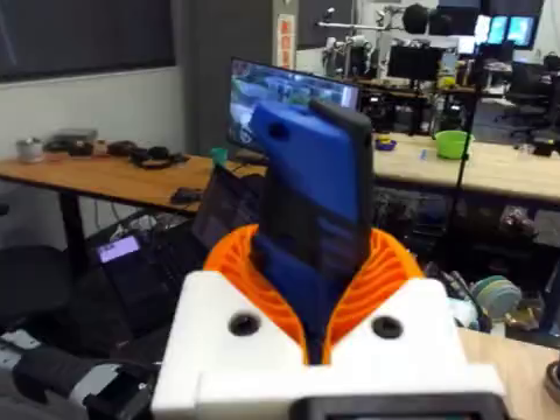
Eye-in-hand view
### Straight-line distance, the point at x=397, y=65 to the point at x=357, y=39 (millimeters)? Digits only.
603

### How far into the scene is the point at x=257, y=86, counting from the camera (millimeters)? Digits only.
1705

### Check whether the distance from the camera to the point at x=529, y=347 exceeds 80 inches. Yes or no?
no

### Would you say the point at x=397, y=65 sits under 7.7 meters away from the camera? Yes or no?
yes

